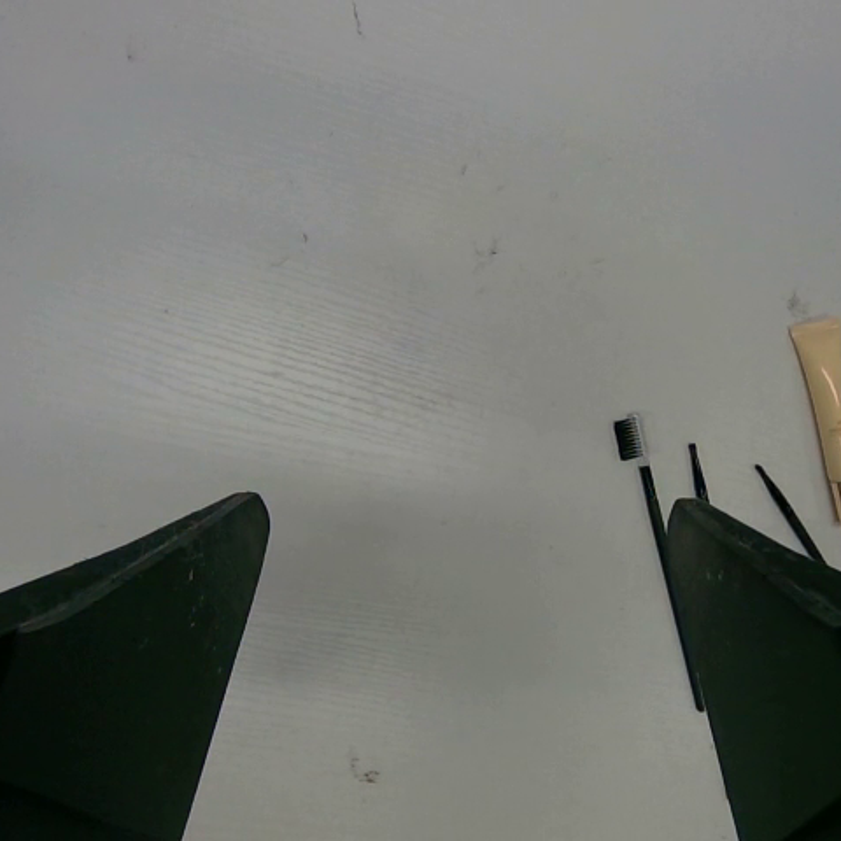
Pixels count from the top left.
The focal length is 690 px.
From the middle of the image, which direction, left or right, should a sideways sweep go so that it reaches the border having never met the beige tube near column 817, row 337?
left

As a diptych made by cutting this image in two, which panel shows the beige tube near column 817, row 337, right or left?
right

